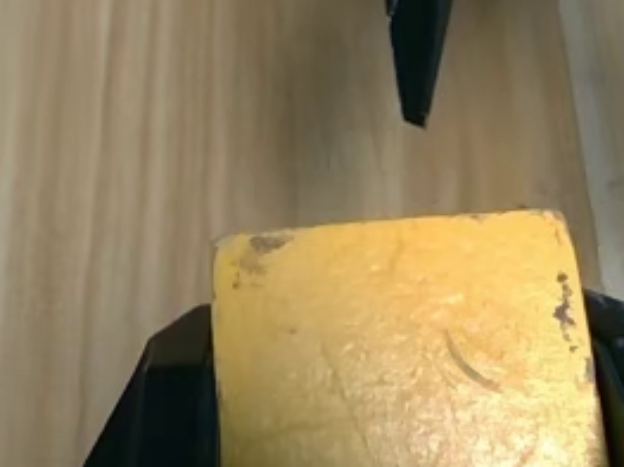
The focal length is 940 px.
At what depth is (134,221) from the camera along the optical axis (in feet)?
0.864

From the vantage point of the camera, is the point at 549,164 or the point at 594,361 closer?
the point at 594,361

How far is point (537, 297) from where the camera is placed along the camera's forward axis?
0.109 meters

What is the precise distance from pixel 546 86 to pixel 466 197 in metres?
0.044

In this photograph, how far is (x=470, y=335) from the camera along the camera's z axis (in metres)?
0.107

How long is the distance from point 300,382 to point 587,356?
3.2cm

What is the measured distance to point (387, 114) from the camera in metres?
0.277

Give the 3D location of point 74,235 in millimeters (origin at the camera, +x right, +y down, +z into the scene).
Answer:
(-67, 1, 262)

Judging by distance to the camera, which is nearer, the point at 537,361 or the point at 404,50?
the point at 537,361

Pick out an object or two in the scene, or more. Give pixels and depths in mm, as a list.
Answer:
- yellow block (416,416): 103 mm

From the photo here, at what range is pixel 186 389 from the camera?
103mm

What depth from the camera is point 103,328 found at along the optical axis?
250 millimetres

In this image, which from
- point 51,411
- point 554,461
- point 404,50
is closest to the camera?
point 554,461

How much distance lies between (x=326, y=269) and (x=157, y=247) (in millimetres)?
155

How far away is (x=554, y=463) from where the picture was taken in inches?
3.97

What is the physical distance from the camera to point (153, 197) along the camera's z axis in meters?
0.266

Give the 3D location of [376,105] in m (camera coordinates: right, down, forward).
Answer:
(0.018, -0.037, 0.279)

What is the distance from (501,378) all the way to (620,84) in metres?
0.196
